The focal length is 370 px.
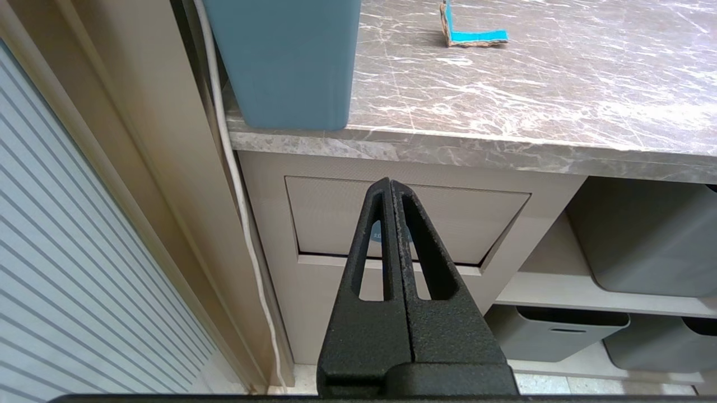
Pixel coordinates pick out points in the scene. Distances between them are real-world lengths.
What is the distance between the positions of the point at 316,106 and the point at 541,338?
831mm

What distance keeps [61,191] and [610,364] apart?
51.04 inches

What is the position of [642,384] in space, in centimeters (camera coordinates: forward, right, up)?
(101.8, 80.4, -49.9)

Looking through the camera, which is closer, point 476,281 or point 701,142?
point 701,142

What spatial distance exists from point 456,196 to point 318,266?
27.6 cm

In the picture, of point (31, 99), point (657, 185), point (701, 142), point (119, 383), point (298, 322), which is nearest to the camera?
point (31, 99)

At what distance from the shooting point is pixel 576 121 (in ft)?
1.154

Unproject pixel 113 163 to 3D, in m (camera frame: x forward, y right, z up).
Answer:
(0.327, -0.220, 0.040)

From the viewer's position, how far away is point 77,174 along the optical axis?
1.037 feet

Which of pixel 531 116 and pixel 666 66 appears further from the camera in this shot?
pixel 666 66

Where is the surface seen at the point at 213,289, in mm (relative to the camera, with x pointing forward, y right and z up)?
(586, -232, -131)

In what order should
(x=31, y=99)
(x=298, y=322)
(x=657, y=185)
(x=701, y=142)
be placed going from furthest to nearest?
(x=298, y=322), (x=657, y=185), (x=701, y=142), (x=31, y=99)

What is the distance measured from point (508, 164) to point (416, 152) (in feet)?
0.305

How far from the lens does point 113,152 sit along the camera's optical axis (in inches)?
12.72

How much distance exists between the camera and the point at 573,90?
1.267 ft

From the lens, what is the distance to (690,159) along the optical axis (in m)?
0.339

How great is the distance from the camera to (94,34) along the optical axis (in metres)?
0.269

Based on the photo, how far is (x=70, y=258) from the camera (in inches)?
12.81

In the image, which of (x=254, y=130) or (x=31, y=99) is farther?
(x=254, y=130)

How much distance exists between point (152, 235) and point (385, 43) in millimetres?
349

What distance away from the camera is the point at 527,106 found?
36.3 cm

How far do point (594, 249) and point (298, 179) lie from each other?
2.087ft

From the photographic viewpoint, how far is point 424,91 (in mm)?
369
